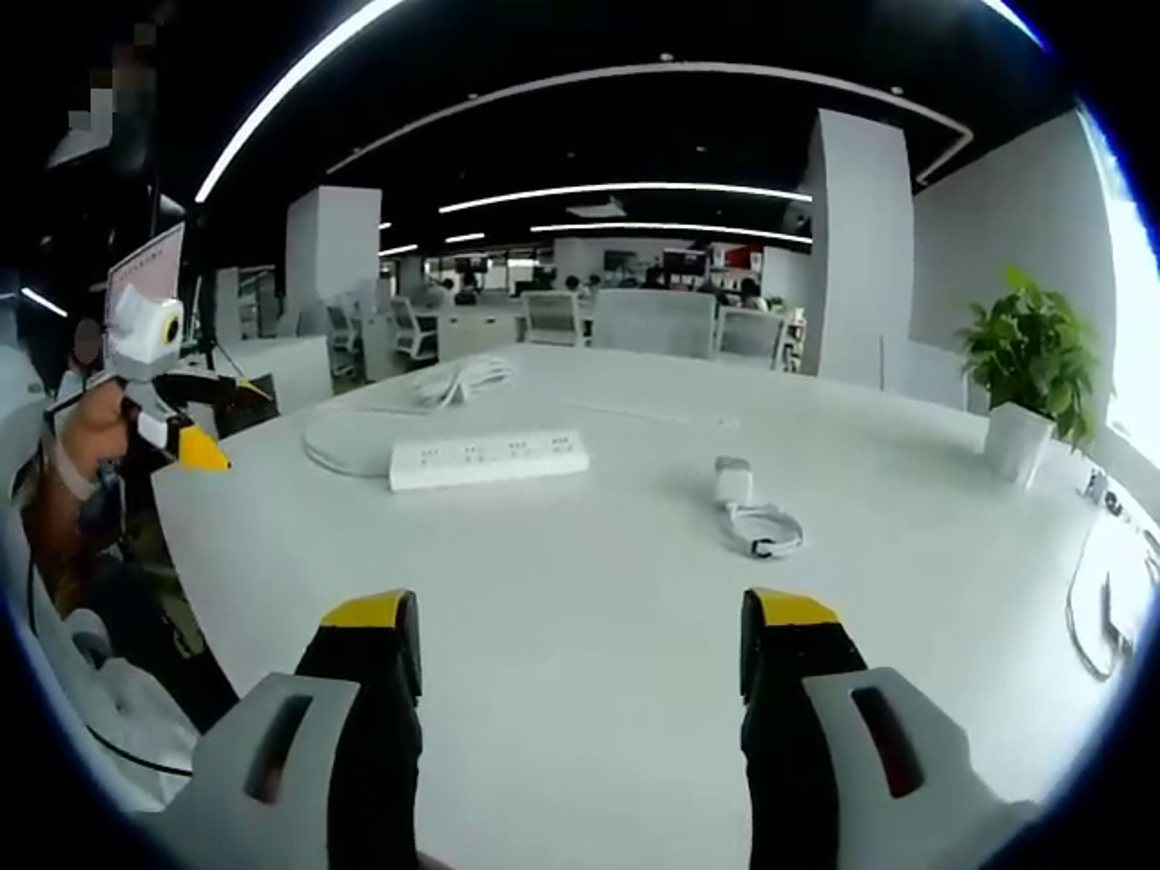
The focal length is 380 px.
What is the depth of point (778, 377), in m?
0.886
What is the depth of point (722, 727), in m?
0.138
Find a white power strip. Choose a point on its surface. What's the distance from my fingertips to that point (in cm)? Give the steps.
Where the fingertips would meet: pixel (612, 590), depth ≈ 12.8 cm
White power strip: pixel (521, 454), depth ≈ 38.0 cm
Ahead = object depth - fingertip depth = 38.0 - 12.8 = 25.2 cm
Right of the fingertips ≈ -7.1 cm
Down from the fingertips ≈ -3.6 cm
Total distance = sqrt(ahead^2 + right^2 + down^2) = sqrt(25.2^2 + (-7.1)^2 + (-3.6)^2) = 26.4 cm
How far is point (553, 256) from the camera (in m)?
4.881
